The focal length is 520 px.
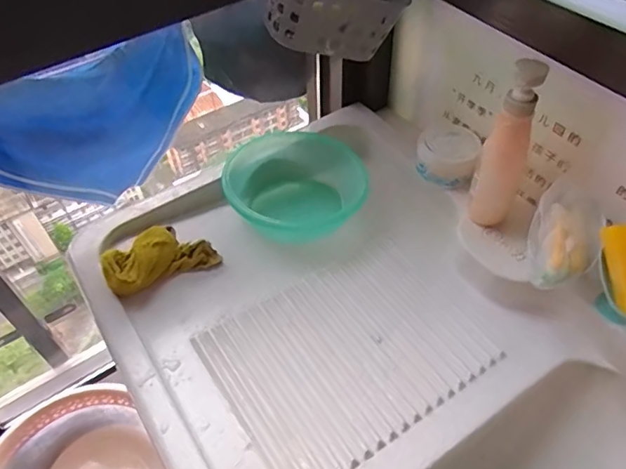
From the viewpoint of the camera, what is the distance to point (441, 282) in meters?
0.752

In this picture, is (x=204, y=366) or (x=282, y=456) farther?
(x=204, y=366)

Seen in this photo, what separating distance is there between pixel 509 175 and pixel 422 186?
138 mm

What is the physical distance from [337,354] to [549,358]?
28.0cm

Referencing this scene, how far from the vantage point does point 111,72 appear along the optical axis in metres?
0.891

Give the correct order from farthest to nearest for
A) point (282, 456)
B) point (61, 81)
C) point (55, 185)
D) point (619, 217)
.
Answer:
point (55, 185) → point (61, 81) → point (619, 217) → point (282, 456)

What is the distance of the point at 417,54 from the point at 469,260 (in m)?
0.355

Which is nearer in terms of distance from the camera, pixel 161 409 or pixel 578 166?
pixel 161 409

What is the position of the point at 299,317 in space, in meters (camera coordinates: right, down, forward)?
(-0.019, 0.114, 0.706)

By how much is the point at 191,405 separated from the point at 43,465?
656 millimetres

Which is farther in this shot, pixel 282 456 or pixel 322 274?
pixel 322 274

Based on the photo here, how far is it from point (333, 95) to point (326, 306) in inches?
18.16

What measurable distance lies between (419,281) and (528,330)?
0.161 metres

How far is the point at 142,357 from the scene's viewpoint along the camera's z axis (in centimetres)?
64.8

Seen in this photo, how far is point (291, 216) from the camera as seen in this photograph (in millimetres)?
808

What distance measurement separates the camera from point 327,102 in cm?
100.9

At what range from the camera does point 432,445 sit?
60.2 cm

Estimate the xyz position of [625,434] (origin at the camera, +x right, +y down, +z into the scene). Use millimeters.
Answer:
(415, 266, 684)

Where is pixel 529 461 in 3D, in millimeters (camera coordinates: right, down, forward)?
(283, 297, 674)

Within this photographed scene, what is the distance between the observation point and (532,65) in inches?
23.40

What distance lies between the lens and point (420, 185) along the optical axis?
804 millimetres

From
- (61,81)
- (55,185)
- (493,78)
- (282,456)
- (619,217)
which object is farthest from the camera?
(55,185)

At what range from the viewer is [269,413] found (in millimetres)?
626
